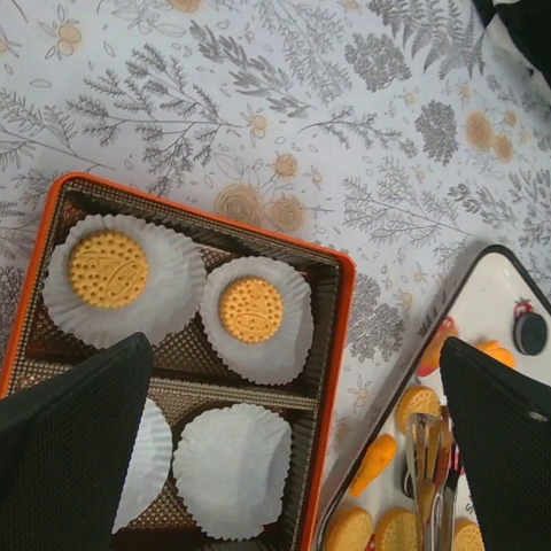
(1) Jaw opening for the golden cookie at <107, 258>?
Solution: 4.6 cm
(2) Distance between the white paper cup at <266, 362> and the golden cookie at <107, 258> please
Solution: 13.1 cm
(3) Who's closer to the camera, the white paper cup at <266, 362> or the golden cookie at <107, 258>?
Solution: the golden cookie
